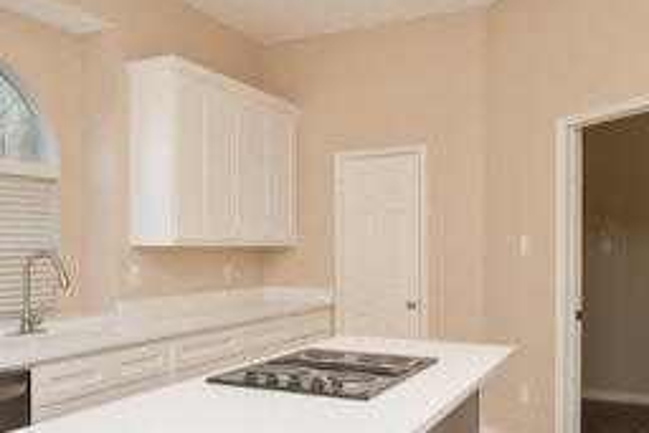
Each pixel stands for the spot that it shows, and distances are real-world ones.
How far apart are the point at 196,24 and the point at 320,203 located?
1604 mm

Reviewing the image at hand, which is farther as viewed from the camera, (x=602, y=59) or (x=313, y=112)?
(x=313, y=112)

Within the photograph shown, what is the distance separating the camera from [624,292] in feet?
19.7

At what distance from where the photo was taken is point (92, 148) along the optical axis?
400 centimetres

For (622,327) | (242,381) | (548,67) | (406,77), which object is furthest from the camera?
(622,327)

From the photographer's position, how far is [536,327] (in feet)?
14.0

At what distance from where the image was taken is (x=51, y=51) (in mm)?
3826

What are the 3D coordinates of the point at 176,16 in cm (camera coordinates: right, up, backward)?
(-99, 131, -451)

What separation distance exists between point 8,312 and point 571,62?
3.40 m

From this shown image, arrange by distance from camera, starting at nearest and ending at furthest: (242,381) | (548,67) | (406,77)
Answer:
(242,381) < (548,67) < (406,77)

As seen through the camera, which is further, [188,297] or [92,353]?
[188,297]

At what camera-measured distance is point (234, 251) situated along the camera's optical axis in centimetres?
513

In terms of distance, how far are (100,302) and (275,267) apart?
180 cm

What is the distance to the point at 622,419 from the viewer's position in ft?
17.7

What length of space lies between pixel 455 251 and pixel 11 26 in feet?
10.3

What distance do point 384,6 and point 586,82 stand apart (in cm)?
152

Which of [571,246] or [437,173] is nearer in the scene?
[571,246]

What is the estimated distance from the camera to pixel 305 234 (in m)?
5.36

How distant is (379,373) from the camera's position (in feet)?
7.24

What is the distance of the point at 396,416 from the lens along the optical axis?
172 cm

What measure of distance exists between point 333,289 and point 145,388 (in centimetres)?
219

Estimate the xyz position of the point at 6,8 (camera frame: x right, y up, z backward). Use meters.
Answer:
(-1.67, 1.08, -3.50)

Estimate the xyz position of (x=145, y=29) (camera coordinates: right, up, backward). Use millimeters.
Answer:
(-1113, 1142, -4183)
